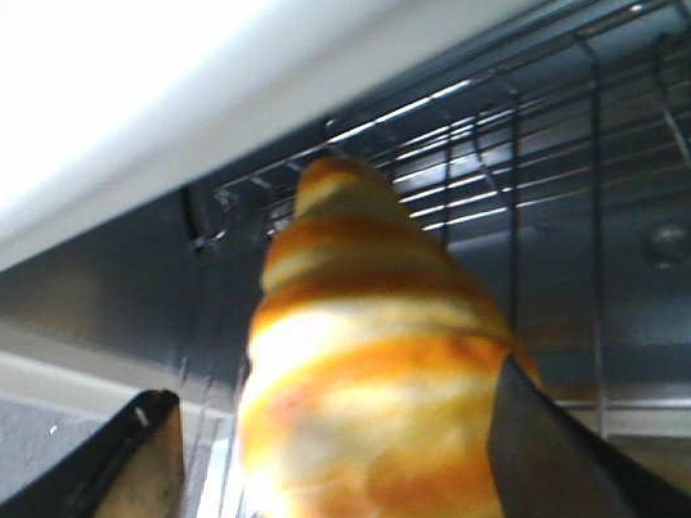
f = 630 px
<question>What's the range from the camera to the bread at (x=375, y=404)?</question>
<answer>about 0.125 m</answer>
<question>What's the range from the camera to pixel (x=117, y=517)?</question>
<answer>about 0.086 m</answer>
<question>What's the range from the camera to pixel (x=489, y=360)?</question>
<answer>about 0.129 m</answer>
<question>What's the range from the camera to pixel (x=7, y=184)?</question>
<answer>about 0.121 m</answer>
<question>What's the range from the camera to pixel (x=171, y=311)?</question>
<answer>about 0.290 m</answer>
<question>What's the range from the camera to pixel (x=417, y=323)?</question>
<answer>about 0.132 m</answer>
